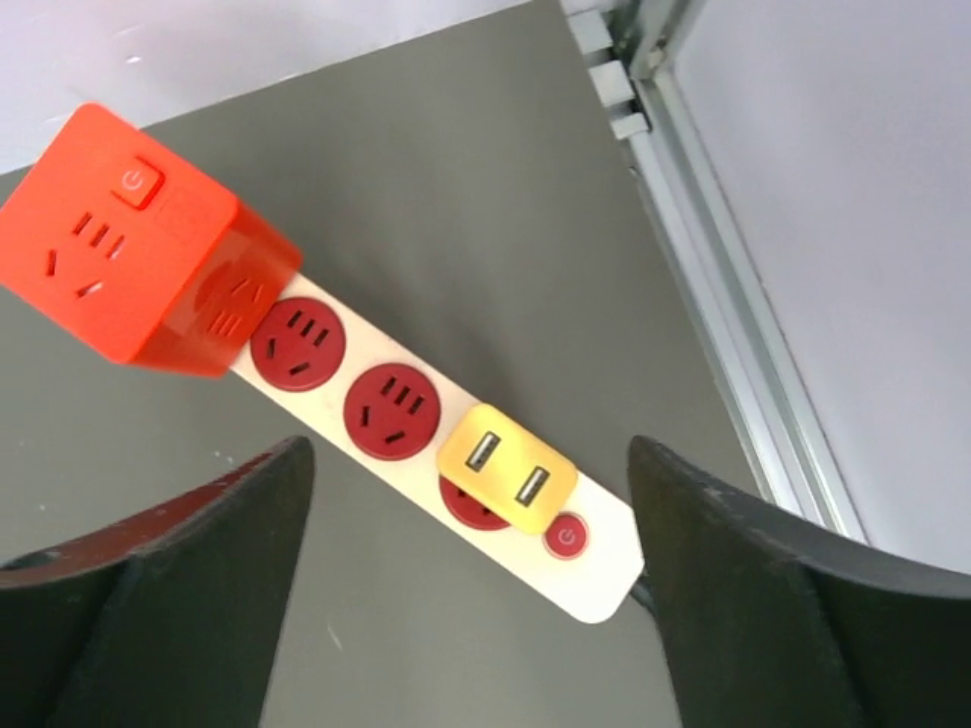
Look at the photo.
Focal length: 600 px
1. If the robot exchanged the positions of the orange cube adapter and the yellow plug, would the yellow plug appear on the left or right of the orange cube adapter?
left
2. Moving a pointer leftward across the image, is the orange cube adapter reached after the white power strip?
yes
3. If the image is revealed gradually from the bottom up, which of the yellow plug or the orange cube adapter appears first?
the yellow plug
